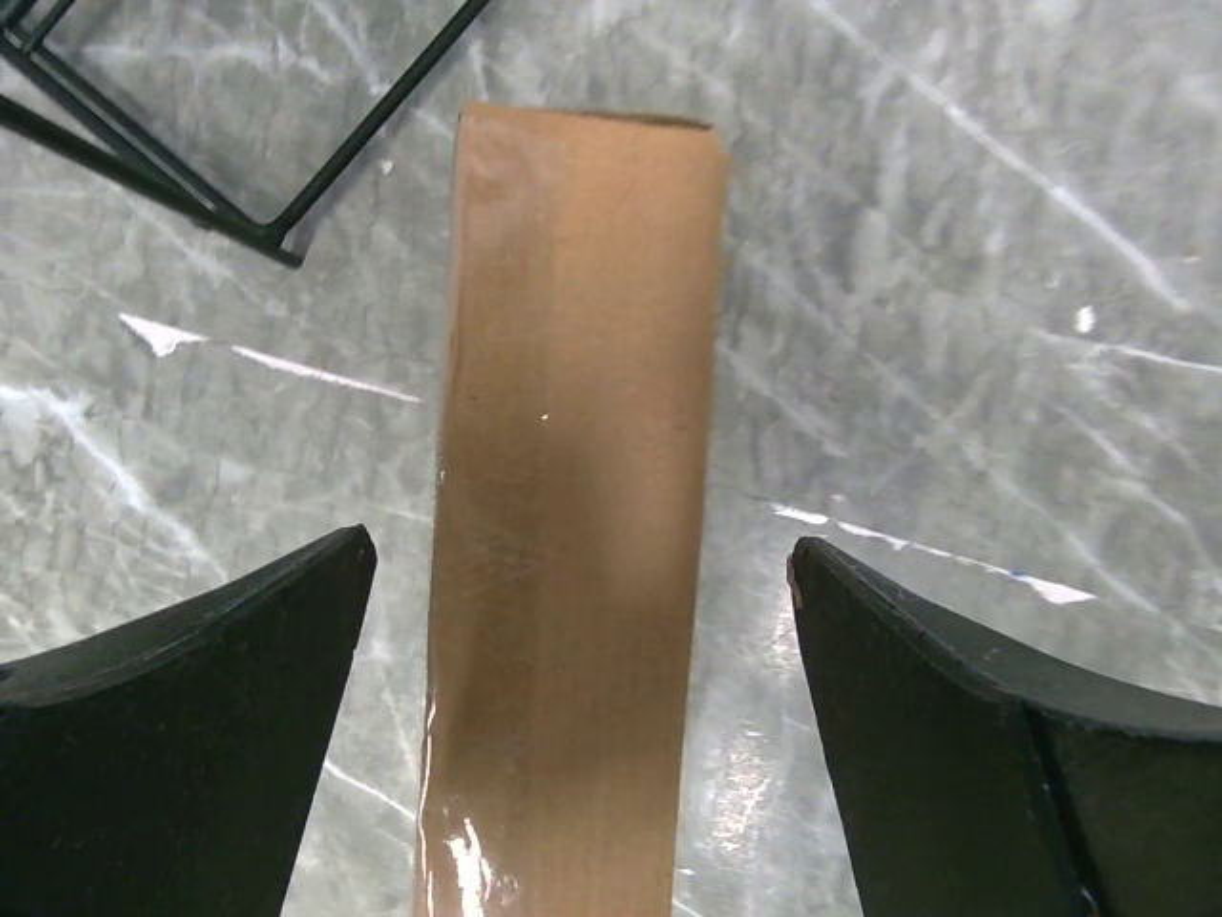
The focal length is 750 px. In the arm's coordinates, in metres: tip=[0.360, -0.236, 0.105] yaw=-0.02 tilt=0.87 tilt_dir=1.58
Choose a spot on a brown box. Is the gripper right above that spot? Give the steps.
Brown box: at (587, 214)
Spot straight below the gripper: (578, 552)
Offset right in the picture ≈ 0.002 m
Offset up in the picture ≈ 0.064 m
Picture right, in the arm's axes = (cos(yaw), sin(yaw)) = (cos(-0.02), sin(-0.02)) = (1.000, -0.020)
Picture up, in the arm's axes = (-sin(yaw), cos(yaw)) = (0.020, 1.000)
Move = offset right * picture right + offset up * picture up = 0.002 * (1.000, -0.020) + 0.064 * (0.020, 1.000) = (0.003, 0.064) m
Target = tip + move = (0.360, -0.236) + (0.003, 0.064) = (0.363, -0.172) m
Distance to move = sqrt(0.003^2 + 0.064^2) = 0.064 m
Lined up (within 0.02 m)? 0.064 >= 0.02, so no
